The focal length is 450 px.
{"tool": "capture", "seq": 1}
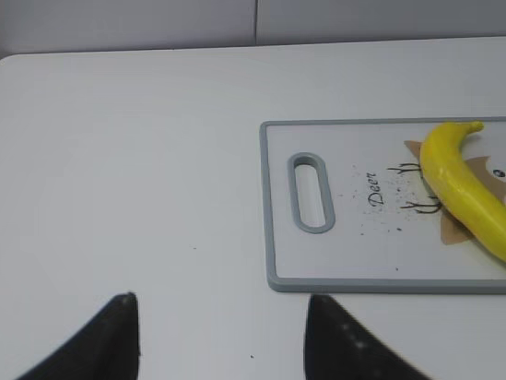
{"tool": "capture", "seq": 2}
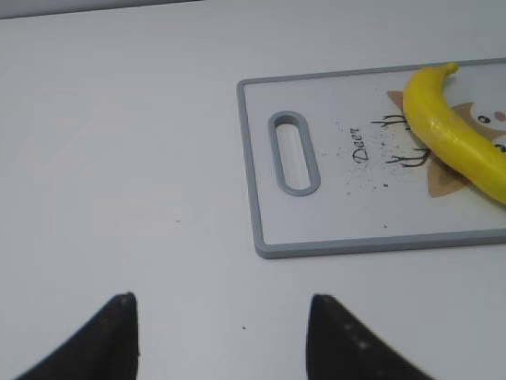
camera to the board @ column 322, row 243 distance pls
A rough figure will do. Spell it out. thirty-eight centimetres
